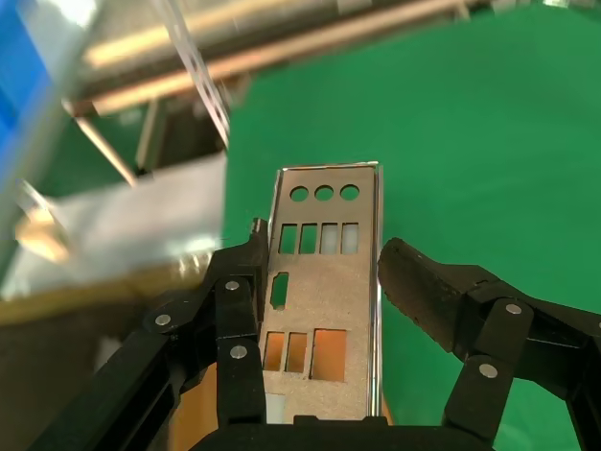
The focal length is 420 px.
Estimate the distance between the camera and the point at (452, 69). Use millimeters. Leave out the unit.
591
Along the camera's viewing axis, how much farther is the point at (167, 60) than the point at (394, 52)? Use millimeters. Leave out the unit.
259
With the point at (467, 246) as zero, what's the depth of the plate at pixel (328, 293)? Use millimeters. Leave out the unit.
-257
